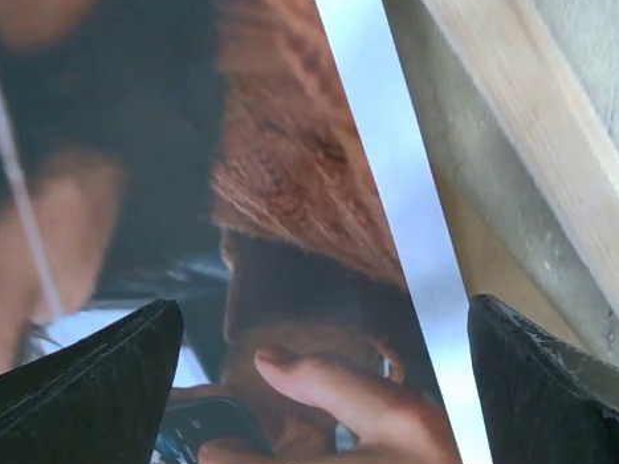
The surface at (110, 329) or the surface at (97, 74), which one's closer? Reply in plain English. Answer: When the surface at (97, 74) and the surface at (110, 329) are compared by distance to the camera, the closer is the surface at (110, 329).
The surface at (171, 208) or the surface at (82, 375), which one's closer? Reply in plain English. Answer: When the surface at (82, 375) and the surface at (171, 208) are compared by distance to the camera, the closer is the surface at (82, 375).
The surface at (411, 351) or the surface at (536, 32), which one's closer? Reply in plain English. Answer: When the surface at (536, 32) and the surface at (411, 351) are compared by distance to the camera, the closer is the surface at (536, 32).
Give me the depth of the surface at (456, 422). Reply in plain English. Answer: Looking through the camera, the surface at (456, 422) is about 18.8 cm away.
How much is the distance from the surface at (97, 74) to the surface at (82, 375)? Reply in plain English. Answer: The distance from the surface at (97, 74) to the surface at (82, 375) is 10.7 cm.
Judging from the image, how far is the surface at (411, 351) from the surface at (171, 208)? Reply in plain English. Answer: The surface at (171, 208) lies at a distance from the surface at (411, 351) of about 8.9 cm.
